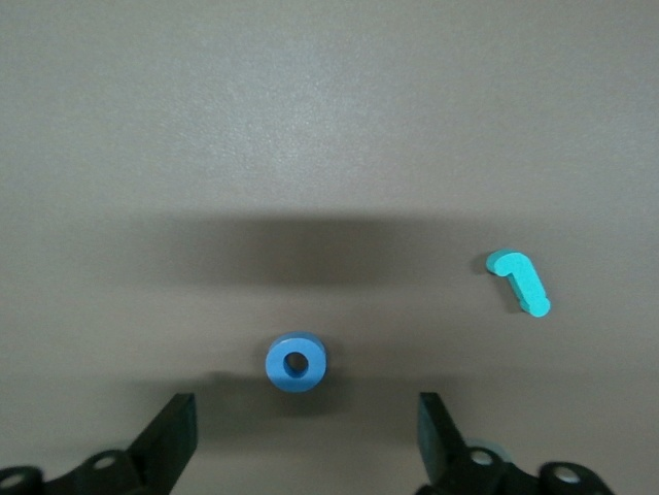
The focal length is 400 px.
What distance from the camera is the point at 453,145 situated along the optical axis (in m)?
0.163

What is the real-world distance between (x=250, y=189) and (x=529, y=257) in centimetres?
12.2

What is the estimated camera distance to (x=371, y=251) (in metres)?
0.168

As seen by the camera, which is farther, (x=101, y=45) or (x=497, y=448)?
(x=497, y=448)

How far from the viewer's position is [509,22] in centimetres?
15.5

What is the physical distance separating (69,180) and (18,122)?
0.028 meters

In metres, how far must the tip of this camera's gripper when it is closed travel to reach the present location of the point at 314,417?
0.019

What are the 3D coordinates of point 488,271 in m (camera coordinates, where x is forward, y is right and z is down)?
(0.173, 0.068, 0.009)

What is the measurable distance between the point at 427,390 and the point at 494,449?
46 millimetres

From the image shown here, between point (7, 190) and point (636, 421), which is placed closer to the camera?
point (7, 190)

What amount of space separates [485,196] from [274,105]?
94mm

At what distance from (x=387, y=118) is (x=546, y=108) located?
2.59 inches

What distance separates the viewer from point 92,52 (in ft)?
0.488

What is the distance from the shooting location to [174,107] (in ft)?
0.504

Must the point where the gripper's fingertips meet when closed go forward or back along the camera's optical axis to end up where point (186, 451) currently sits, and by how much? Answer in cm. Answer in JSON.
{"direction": "back", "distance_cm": 2.2}

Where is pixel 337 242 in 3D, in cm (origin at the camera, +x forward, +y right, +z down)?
(16.7, 0.2, -0.4)

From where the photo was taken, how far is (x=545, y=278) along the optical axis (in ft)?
0.573

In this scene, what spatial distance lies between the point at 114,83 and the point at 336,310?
12.5cm

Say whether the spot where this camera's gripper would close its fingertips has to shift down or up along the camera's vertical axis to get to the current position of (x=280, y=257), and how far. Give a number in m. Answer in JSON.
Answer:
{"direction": "up", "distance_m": 0.060}

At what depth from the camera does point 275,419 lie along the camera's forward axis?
0.584 feet

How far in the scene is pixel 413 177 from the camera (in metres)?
0.164

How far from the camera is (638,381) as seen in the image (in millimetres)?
186

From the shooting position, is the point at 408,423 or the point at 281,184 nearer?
the point at 281,184

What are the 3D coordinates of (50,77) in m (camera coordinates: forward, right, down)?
(0.149, -0.106, -0.066)

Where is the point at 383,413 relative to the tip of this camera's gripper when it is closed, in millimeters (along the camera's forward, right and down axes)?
(16, 33, 11)
